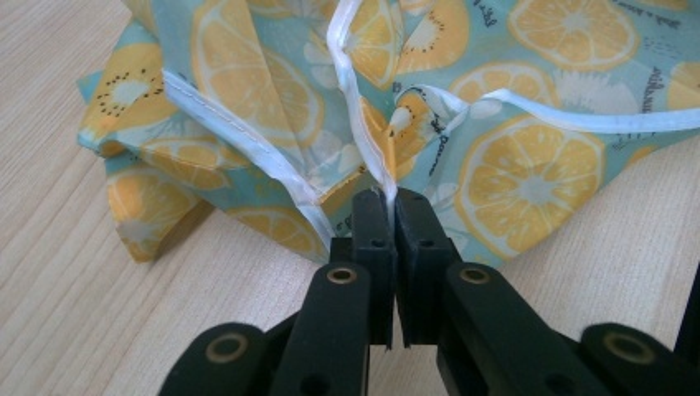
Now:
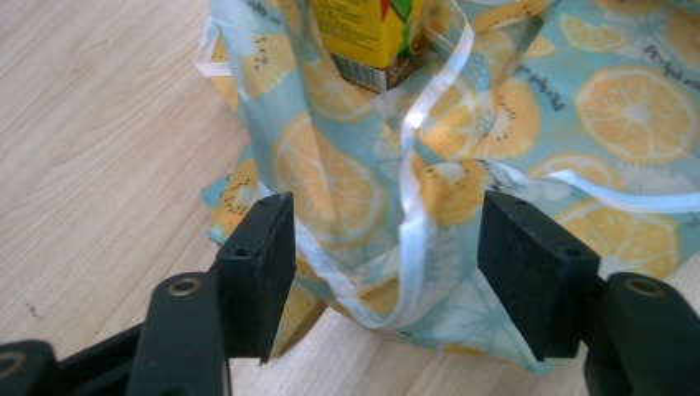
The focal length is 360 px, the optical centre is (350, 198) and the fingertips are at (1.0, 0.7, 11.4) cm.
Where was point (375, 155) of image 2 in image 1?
[306, 58]
